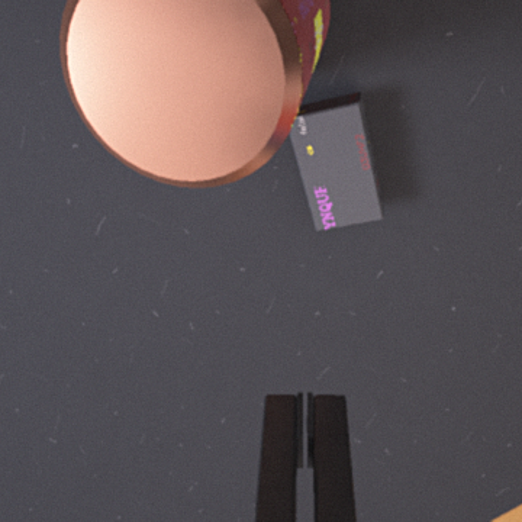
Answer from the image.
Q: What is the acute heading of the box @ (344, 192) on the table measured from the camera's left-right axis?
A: 73°
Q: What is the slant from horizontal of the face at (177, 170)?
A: 0°
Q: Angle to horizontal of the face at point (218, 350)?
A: 0°
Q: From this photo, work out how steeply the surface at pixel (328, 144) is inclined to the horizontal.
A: 0°
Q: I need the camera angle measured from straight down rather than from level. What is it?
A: 34°
